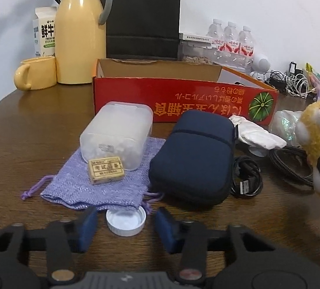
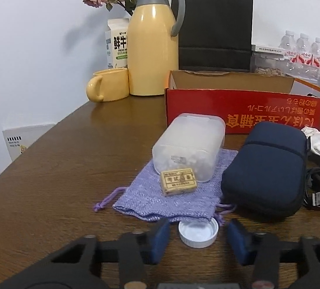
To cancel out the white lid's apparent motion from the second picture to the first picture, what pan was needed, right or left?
Left.
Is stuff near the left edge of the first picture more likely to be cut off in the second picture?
No.
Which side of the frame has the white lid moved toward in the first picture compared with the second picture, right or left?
Left.
